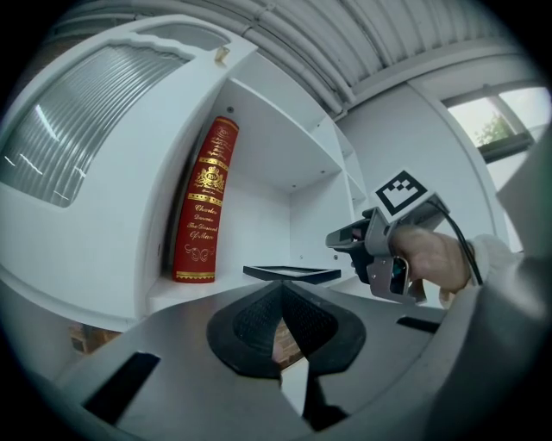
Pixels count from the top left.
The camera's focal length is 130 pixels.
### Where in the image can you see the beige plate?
Not in view.

### how far away is the book from the camera in this shot
A rough figure will do. Don't use digits.
Fifteen centimetres.

